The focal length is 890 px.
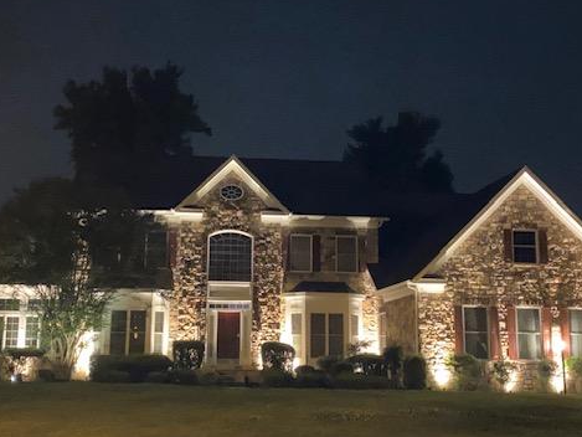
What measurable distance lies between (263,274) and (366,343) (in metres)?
4.59

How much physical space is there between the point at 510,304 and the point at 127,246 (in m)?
13.4

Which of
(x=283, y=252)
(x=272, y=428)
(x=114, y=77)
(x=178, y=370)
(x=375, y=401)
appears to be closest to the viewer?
(x=272, y=428)

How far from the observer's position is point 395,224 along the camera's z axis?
37879 millimetres

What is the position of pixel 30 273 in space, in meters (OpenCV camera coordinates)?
(-8.50, 1.80, 28.93)

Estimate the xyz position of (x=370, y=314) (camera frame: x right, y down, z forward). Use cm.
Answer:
(304, 368, 3428)

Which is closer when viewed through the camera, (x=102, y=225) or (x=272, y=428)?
(x=272, y=428)

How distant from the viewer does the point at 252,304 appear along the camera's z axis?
3338cm

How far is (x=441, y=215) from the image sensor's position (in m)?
36.2

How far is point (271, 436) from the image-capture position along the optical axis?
15.9 metres

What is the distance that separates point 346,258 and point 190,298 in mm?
6263

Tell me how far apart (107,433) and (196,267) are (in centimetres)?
1719

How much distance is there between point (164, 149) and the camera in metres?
56.5

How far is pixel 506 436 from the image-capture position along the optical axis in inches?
646

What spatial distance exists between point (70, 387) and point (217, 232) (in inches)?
412

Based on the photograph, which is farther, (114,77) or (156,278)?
(114,77)

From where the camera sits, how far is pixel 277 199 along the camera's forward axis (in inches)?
1354

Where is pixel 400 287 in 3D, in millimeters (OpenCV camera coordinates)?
(3837, 2421, 31511)

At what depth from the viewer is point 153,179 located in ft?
116

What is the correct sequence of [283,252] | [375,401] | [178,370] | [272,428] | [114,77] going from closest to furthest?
[272,428] → [375,401] → [178,370] → [283,252] → [114,77]

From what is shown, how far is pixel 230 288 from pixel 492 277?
9501mm

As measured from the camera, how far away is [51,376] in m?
28.4

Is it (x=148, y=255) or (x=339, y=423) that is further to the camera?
(x=148, y=255)
